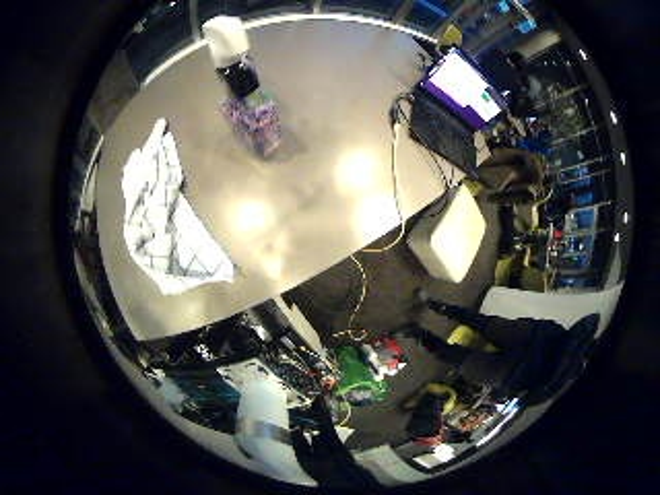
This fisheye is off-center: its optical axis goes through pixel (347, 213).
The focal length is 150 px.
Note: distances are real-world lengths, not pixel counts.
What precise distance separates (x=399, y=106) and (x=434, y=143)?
6.49 inches

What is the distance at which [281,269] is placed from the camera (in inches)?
10.95

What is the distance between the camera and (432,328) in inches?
47.48

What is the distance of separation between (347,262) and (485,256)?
77.12 inches

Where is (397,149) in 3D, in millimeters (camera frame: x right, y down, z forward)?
(127, -159, 409)

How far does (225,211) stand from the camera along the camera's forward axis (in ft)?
0.849

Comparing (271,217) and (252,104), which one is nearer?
(252,104)

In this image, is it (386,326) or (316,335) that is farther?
(386,326)

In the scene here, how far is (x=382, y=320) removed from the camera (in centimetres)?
105.3

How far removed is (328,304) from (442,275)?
833 millimetres

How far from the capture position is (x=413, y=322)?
1.093 metres

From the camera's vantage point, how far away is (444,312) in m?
0.976

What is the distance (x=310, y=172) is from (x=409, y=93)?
1.530 feet

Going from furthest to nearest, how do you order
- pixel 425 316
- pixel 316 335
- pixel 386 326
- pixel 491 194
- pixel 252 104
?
pixel 491 194 → pixel 425 316 → pixel 386 326 → pixel 316 335 → pixel 252 104

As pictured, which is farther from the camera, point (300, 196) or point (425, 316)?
point (425, 316)

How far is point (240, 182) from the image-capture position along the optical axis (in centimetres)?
27.6

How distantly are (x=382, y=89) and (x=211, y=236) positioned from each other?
0.626 metres

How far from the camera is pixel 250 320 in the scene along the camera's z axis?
48.4 centimetres

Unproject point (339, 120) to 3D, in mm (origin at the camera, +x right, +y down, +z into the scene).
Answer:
(-31, -221, 367)

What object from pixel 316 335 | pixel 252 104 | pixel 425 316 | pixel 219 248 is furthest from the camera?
pixel 425 316

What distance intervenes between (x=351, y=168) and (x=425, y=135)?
0.955ft

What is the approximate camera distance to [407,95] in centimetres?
46.1

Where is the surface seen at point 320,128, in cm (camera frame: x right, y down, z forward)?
(-7.4, -18.8, 34.7)
